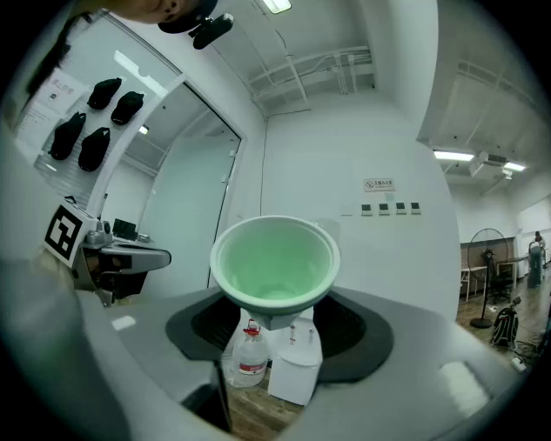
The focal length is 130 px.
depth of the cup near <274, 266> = 11 cm.
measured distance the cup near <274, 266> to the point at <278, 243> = 2 cm.
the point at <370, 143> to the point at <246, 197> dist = 149 cm.
